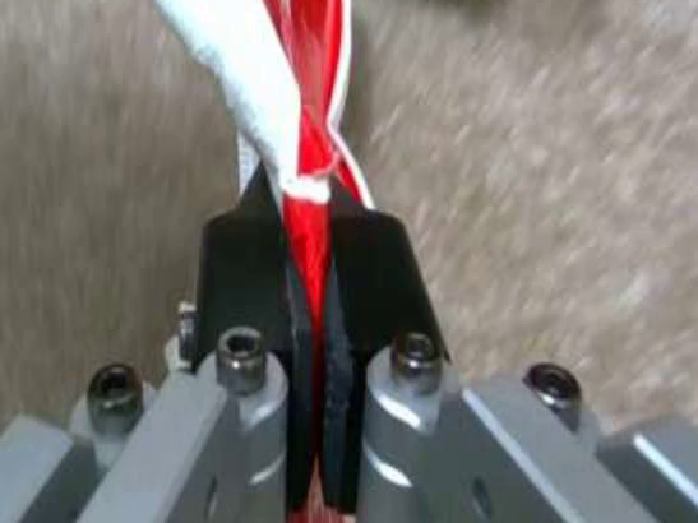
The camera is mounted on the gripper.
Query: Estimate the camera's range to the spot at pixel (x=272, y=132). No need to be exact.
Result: Roughly 11 cm from the viewpoint.
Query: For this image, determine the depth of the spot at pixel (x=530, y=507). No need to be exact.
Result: It's 7 cm away.
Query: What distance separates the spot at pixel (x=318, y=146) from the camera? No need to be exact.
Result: Roughly 12 cm from the viewpoint.
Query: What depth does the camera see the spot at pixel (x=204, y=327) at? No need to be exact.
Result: The camera is 10 cm from the spot at pixel (x=204, y=327).
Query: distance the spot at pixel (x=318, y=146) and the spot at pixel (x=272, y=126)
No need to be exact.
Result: 1 cm or so.
